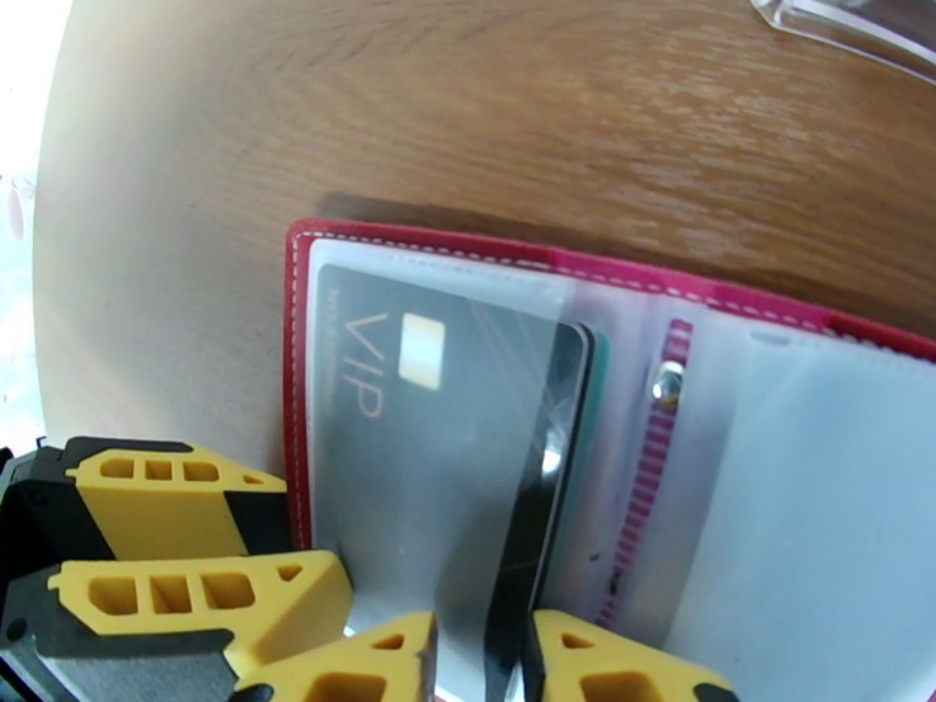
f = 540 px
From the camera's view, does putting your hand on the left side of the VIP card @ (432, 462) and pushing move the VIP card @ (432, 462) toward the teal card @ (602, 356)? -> Yes.
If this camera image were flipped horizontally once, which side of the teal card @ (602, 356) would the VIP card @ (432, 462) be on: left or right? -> Right.
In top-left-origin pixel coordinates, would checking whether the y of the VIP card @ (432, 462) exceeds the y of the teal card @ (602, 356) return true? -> Yes.
